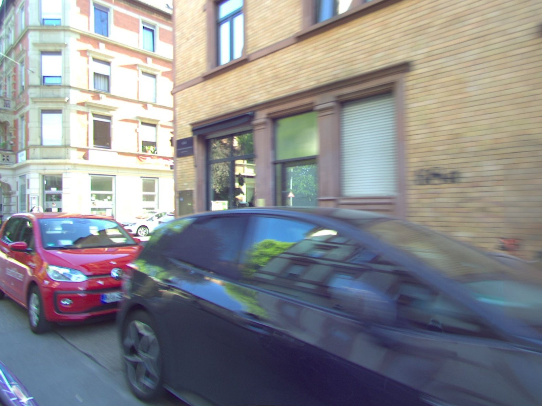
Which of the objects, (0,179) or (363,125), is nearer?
(363,125)

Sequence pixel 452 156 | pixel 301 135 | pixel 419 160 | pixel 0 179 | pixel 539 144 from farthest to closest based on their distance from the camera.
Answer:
pixel 0 179 > pixel 301 135 > pixel 419 160 > pixel 452 156 > pixel 539 144

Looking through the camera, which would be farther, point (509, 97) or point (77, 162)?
point (77, 162)

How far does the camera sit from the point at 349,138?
21.0 feet

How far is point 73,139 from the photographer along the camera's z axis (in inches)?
790

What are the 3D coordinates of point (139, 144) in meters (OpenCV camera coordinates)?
(-8.91, -3.84, 22.81)

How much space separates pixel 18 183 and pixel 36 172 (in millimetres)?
2899

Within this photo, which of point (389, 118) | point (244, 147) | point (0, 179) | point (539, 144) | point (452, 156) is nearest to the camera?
point (539, 144)

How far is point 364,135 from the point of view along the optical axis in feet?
20.6

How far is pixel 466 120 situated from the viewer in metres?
4.98

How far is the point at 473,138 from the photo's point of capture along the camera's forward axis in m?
4.95

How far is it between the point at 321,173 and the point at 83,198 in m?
18.5

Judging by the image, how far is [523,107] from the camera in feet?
15.0

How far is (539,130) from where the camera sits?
14.6 ft

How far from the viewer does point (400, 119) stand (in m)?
5.64

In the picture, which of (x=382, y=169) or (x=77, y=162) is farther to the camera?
(x=77, y=162)

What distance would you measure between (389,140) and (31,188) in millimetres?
21315

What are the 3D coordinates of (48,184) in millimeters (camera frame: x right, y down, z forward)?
(-16291, -1328, 24609)

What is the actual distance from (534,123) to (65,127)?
22.3 metres

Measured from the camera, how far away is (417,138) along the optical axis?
546 cm

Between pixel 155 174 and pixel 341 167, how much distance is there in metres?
19.6

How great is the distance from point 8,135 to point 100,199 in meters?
7.41

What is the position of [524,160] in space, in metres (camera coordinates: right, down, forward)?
(3.36, -0.55, 4.53)
